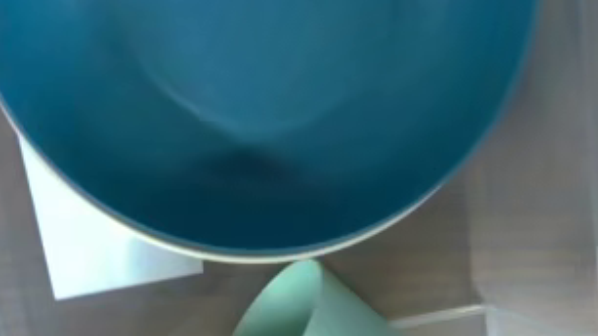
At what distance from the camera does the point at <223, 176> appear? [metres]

0.278

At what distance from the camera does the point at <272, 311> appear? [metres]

0.315

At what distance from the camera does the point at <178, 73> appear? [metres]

0.290

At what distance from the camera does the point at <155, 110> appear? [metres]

0.283

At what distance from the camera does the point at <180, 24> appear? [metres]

0.289

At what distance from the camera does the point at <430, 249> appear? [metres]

0.325

